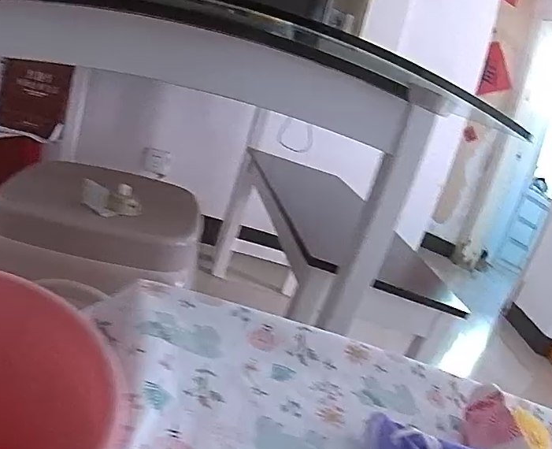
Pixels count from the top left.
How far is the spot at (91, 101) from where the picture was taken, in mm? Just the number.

1629

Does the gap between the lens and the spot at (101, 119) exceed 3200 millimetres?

No.

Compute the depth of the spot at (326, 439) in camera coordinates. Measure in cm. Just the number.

31

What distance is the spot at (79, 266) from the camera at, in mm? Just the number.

531

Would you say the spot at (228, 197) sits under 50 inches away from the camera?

No.

